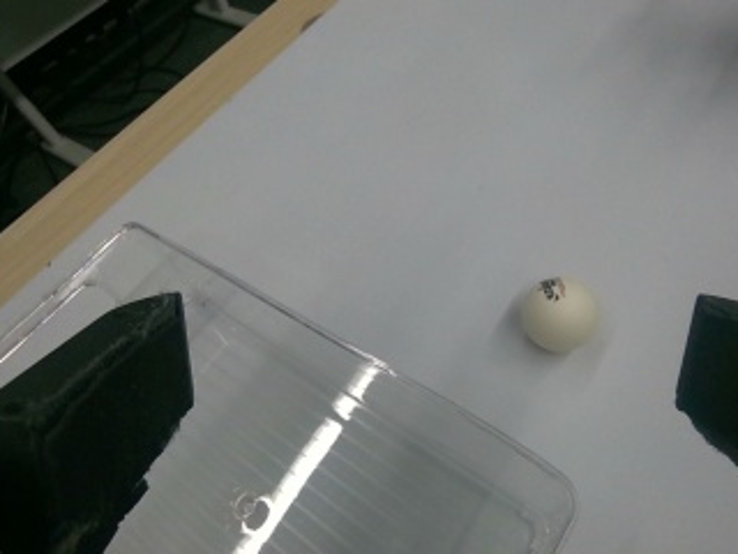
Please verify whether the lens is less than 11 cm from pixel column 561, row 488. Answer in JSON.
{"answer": false}
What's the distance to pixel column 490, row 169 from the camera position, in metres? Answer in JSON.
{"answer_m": 0.364}
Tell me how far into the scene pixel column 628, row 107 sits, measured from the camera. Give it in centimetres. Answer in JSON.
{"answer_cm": 37.3}
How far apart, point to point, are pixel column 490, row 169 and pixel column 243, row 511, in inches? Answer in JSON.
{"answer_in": 10.7}
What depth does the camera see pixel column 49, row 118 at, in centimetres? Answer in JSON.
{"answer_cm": 178.2}
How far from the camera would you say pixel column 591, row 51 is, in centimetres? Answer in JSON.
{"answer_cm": 41.2}
